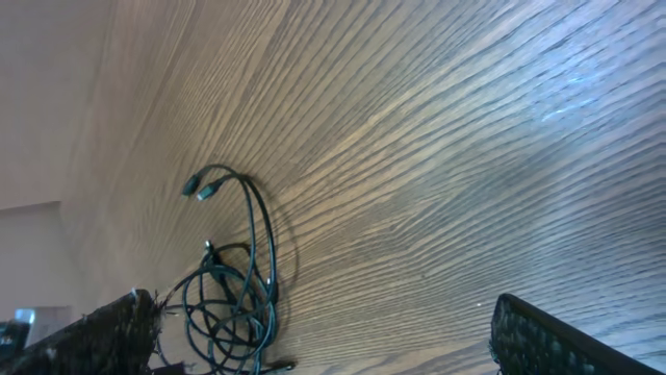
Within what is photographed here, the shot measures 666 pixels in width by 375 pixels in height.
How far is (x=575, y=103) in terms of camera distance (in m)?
0.16

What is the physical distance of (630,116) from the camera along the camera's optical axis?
152 millimetres

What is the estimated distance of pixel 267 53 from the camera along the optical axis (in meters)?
0.29

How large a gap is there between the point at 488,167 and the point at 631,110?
66 millimetres

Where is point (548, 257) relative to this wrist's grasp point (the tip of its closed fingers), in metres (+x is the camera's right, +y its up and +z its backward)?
(0.120, -0.005, -0.088)

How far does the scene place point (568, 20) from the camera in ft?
0.52

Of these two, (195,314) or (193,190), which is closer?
(193,190)

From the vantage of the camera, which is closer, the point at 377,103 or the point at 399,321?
the point at 377,103

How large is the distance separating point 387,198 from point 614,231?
126 millimetres

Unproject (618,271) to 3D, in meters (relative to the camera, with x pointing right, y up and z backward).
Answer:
(0.142, -0.042, -0.165)

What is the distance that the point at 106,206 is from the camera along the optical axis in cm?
64.9

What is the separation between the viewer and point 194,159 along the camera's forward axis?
40.2 centimetres

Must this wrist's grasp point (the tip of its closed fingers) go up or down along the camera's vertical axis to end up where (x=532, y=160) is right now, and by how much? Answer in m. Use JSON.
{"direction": "up", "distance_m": 0.048}

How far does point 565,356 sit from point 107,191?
728 millimetres

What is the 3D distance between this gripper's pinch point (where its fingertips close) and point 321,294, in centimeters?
22.0

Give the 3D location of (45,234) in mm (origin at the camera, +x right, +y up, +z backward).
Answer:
(-783, -135, -918)

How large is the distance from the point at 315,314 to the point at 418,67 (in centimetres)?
23.1

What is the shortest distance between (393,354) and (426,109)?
7.42 inches

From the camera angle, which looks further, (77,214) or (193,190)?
(77,214)

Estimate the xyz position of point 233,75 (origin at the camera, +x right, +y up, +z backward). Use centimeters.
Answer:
(-9.3, 10.7, -32.6)

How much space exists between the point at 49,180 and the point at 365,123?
2.908ft

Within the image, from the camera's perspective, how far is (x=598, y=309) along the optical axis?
0.568 ft

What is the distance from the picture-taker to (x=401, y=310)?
252mm

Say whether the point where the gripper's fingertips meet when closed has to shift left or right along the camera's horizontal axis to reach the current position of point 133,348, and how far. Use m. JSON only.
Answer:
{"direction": "left", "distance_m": 0.047}

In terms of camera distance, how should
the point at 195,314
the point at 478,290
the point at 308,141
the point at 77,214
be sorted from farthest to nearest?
1. the point at 77,214
2. the point at 195,314
3. the point at 308,141
4. the point at 478,290

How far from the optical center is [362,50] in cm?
23.1

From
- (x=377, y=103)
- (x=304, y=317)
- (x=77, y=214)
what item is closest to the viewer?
(x=377, y=103)
